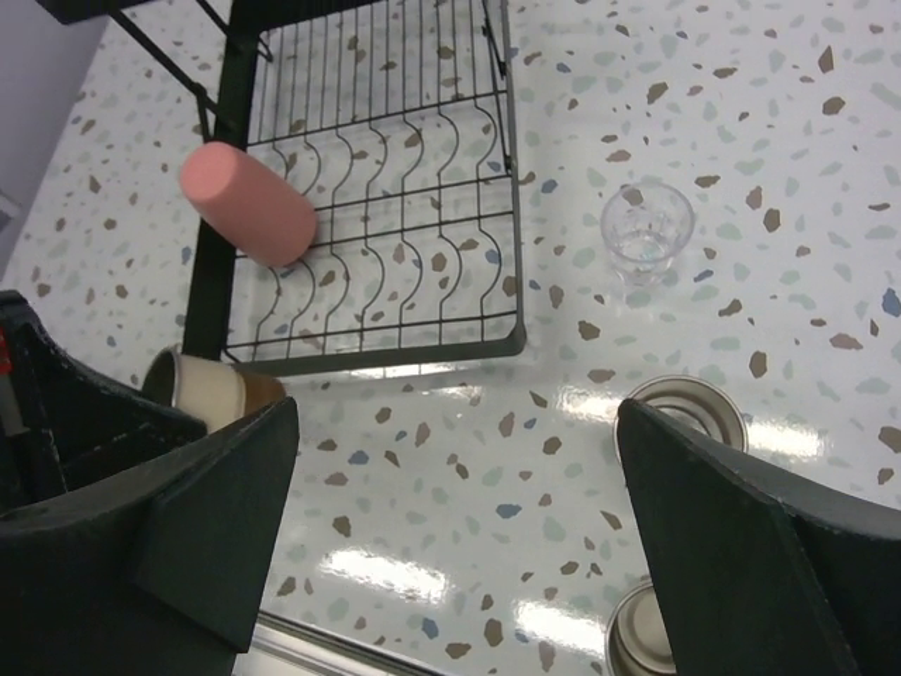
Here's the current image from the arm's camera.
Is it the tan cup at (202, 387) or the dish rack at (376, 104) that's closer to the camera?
tan cup

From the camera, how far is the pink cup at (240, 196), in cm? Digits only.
43.1

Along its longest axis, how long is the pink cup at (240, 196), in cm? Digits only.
12.1

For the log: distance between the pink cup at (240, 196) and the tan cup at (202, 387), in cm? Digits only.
17.4

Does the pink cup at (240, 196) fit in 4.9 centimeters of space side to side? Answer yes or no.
No

